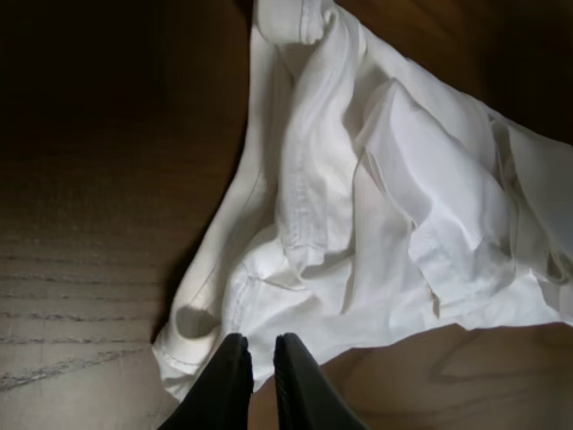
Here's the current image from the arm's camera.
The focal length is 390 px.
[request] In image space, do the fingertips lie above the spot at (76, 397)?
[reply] yes
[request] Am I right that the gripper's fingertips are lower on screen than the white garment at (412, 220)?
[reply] yes
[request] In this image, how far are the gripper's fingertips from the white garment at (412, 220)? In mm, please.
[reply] ~137 millimeters
